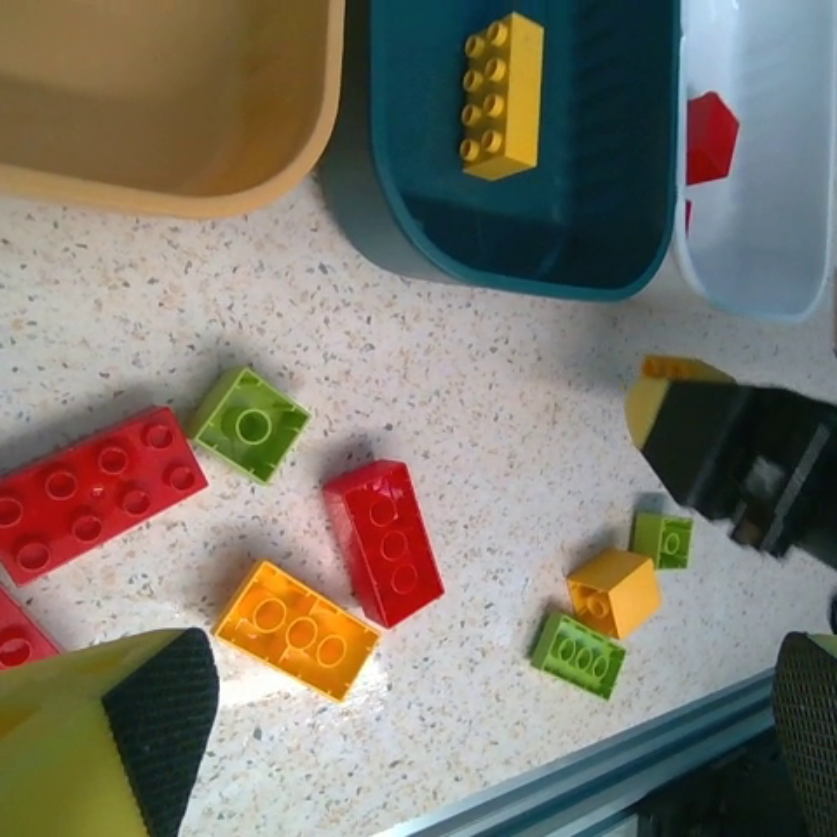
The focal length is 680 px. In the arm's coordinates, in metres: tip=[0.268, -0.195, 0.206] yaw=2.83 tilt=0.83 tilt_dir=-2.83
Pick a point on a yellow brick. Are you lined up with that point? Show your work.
Yellow brick: at (503, 82)
Going straight down, the gripper lands at: (152, 507)
Gap right in the picture ~ 0.142 m
Gap up in the picture ~ 0.176 m
Picture right, in the arm's axes = (cos(yaw), sin(yaw)) = (cos(2.83), sin(2.83)) = (-0.952, 0.307)
Picture up, in the arm's axes = (-sin(yaw), cos(yaw)) = (-0.307, -0.952)
Move = gap right * picture right + gap up * picture up = 0.142 * (-0.952, 0.307) + 0.176 * (-0.307, -0.952) = (-0.189, -0.124) m
Target = tip + move = (0.268, -0.195) + (-0.189, -0.124) = (0.079, -0.319) m
Length of the move = sqrt((-0.189)**2 + (-0.124)**2) = 0.226 m
Lined up (within 0.02 m)? 0.226 >= 0.02, so no
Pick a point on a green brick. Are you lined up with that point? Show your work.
Green brick: at (572, 653)
Going straight down, the gripper lands at: (152, 507)
Gap right in the picture ~ 0.213 m
Gap up in the picture ~ -0.104 m
Picture right, in the arm's axes = (cos(yaw), sin(yaw)) = (cos(2.83), sin(2.83)) = (-0.952, 0.307)
Picture up, in the arm's axes = (-sin(yaw), cos(yaw)) = (-0.307, -0.952)
Move = gap right * picture right + gap up * picture up = 0.213 * (-0.952, 0.307) + (-0.104) * (-0.307, -0.952) = (-0.171, 0.164) m
Target = tip + move = (0.268, -0.195) + (-0.171, 0.164) = (0.097, -0.031) m
Length of the move = sqrt((-0.171)**2 + 0.164**2) = 0.237 m
Lined up (within 0.02 m)? 0.237 >= 0.02, so no
